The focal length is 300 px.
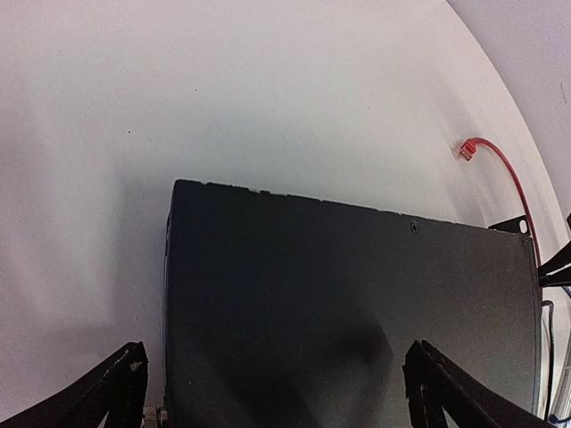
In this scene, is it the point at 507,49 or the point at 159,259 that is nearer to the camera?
the point at 159,259

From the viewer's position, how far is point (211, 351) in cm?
7.7

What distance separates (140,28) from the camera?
5.64 inches

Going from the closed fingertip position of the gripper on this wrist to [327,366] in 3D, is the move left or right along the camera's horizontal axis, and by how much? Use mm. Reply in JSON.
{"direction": "right", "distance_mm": 17}

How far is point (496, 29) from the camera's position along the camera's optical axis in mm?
448

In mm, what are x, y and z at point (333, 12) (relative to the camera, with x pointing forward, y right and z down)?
(232, 50, -176)

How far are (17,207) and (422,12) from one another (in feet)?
1.662

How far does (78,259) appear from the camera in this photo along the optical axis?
10.3cm

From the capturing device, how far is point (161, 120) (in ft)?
0.444

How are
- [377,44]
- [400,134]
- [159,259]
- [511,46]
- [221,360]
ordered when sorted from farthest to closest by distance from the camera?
[511,46]
[377,44]
[400,134]
[159,259]
[221,360]

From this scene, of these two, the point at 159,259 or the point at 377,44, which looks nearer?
the point at 159,259

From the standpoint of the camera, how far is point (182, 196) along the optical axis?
0.087 metres

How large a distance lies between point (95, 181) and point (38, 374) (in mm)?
85

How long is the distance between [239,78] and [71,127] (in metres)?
0.095

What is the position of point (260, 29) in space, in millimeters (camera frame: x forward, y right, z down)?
(183, -11, -122)

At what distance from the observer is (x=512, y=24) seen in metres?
0.416

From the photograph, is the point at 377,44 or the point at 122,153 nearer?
the point at 122,153

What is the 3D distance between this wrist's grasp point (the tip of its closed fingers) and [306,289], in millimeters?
29

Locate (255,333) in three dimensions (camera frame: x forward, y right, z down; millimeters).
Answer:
(84, -6, 36)

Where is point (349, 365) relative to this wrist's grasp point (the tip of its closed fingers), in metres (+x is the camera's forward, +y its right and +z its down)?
(0.001, 0.025, 0.002)

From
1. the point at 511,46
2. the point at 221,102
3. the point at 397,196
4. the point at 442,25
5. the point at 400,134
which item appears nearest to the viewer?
the point at 221,102

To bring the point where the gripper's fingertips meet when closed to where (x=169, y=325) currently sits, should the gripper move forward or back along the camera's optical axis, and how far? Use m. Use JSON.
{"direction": "back", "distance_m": 0.018}

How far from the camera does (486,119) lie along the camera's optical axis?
0.332 m

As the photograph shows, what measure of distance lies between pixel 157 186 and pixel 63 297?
63 millimetres

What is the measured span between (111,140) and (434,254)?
15.9cm

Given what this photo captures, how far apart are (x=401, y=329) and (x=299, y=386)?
0.050 metres

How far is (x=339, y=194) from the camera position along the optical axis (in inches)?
6.72
